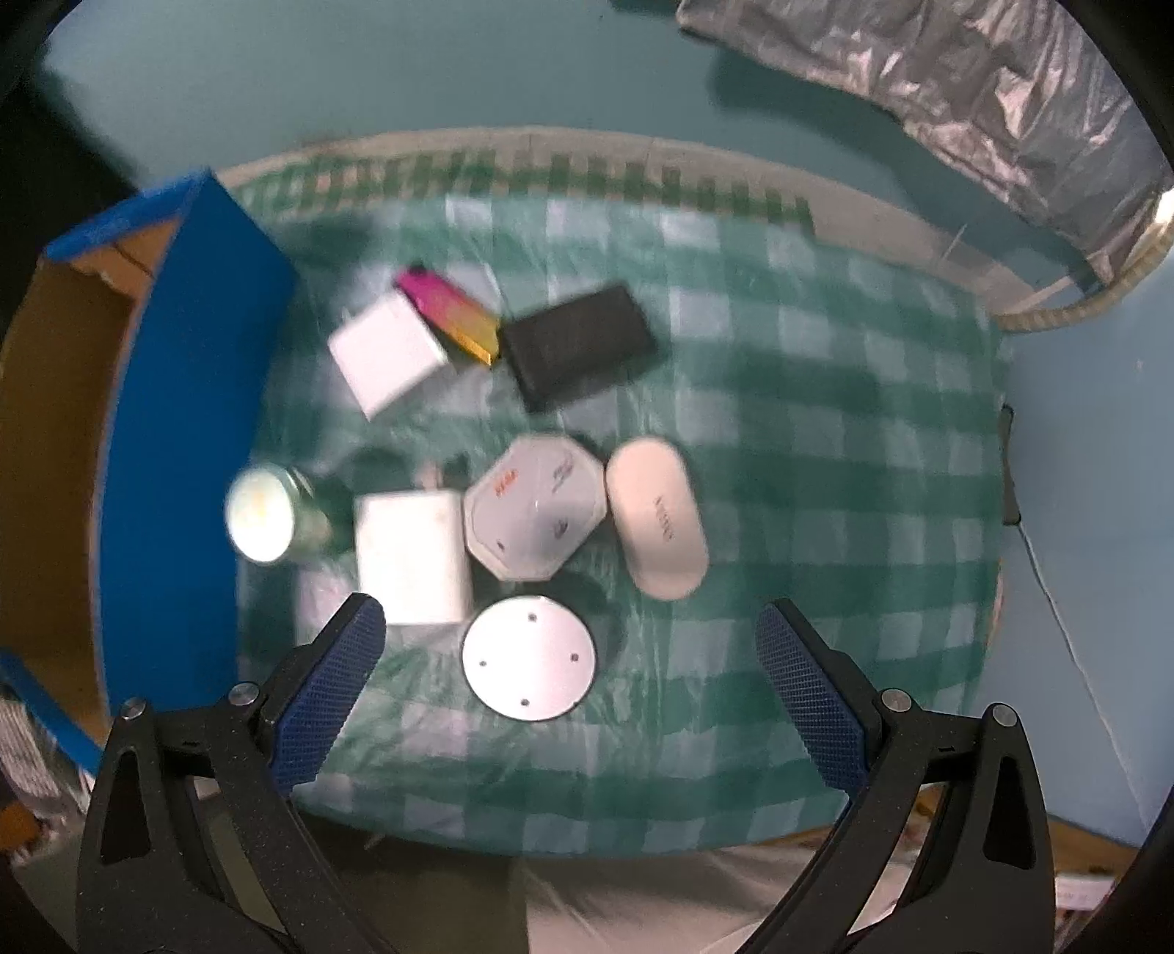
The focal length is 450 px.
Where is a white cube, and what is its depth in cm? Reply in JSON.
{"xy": [385, 353], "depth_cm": 19.5}
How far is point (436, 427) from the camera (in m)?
0.218
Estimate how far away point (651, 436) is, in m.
0.219
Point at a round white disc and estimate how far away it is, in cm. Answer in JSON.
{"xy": [528, 657], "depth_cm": 17.9}
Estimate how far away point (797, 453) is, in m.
0.220
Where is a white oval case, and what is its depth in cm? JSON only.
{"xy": [656, 514], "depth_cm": 19.1}
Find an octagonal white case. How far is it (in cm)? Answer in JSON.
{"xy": [536, 503], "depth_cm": 19.5}
